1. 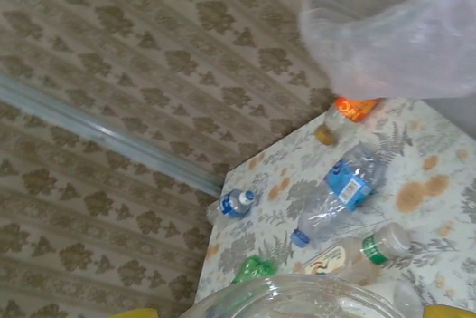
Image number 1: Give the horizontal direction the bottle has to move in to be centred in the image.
Left
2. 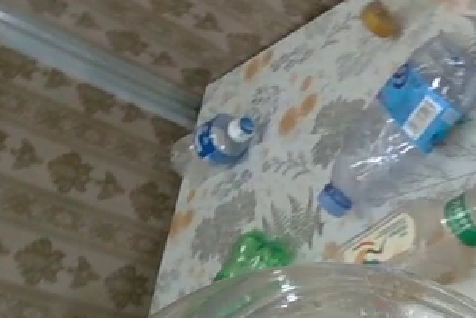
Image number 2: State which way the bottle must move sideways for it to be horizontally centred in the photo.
Left
